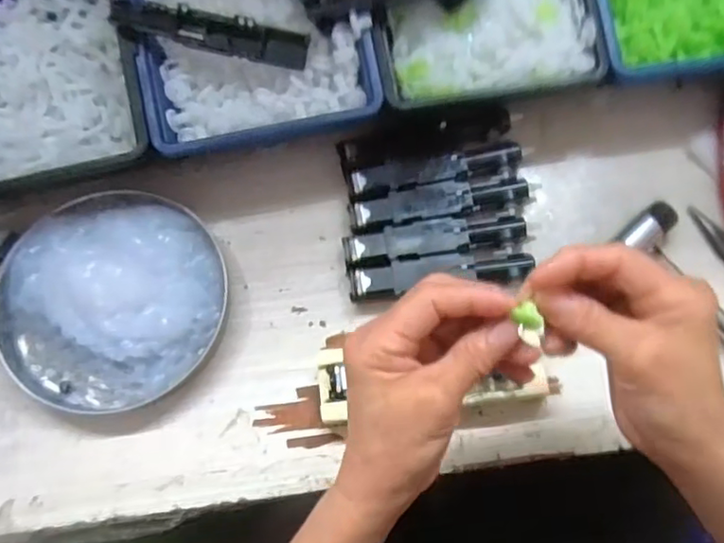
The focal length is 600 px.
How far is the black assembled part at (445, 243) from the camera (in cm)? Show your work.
Edge pixels: (344, 253), (526, 224)
Physical span ≈ 12.3 cm
Span in the image = √((526 - 344)² + (253 - 224)²) = 184 px
Depth = focal length × physical span / span in the image = 600 × 12.3 / 184 = 40.1 cm
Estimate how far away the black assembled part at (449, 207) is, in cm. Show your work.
Edge pixels: (350, 217), (529, 186)
Physical span ≈ 12.4 cm
Span in the image = √((529 - 350)² + (217 - 186)²) = 182 px
Depth = focal length × physical span / span in the image = 600 × 12.4 / 182 = 40.9 cm
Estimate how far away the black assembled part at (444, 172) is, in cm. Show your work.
Edge pixels: (348, 186), (521, 152)
Physical span ≈ 12.2 cm
Span in the image = √((521 - 348)² + (186 - 152)²) = 176 px
Depth = focal length × physical span / span in the image = 600 × 12.2 / 176 = 41.6 cm
